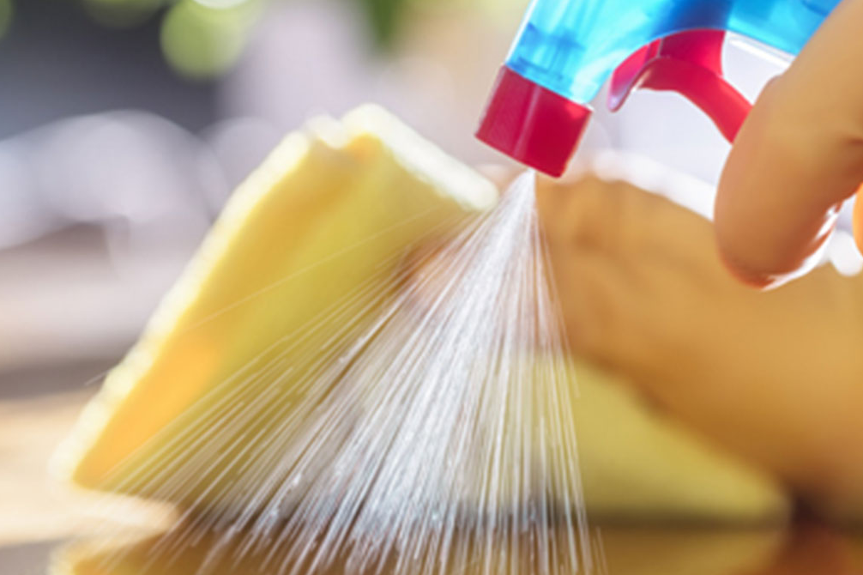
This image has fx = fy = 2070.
Can you tell how far the red nozzle cap is from the camera? In inches, please.

17.2 inches

Judging by the image, how wide do you think the red nozzle cap is? In inches, please.

0.8 inches

Determine the distance from the red trigger near <684, 77> to the red nozzle cap near <533, 124>. In inches, please.

1.4 inches

